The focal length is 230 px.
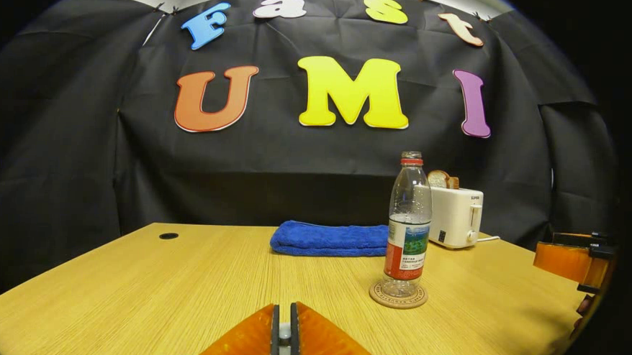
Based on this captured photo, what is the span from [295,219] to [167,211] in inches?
17.77

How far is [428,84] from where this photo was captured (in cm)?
65.8

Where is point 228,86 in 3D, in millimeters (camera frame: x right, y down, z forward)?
(-288, -373, 698)

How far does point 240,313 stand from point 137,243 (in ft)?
1.24

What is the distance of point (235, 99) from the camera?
68.9 cm

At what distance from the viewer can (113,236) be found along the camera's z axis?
21.49 inches

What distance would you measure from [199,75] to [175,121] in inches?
8.94

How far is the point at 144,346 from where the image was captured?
106 mm

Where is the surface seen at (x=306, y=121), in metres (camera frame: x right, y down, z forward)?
(-0.026, -0.195, 0.671)

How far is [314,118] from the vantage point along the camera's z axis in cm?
67.0

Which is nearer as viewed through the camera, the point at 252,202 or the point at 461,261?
the point at 461,261

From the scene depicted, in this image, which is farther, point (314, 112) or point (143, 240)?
point (314, 112)

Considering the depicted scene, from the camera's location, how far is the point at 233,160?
652mm

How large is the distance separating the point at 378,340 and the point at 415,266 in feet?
0.40

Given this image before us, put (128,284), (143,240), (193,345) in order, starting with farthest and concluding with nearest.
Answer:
(143,240) → (128,284) → (193,345)

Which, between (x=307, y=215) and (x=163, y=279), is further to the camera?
(x=307, y=215)

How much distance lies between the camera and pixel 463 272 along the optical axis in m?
0.32

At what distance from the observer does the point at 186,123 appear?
0.67 m

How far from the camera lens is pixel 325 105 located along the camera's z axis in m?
0.67

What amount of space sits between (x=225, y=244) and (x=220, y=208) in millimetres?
226

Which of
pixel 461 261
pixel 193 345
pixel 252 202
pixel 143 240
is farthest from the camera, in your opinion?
pixel 252 202

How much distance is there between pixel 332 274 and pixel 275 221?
1.163 ft

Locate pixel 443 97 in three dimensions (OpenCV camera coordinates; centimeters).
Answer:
(43.9, -32.7, 64.9)
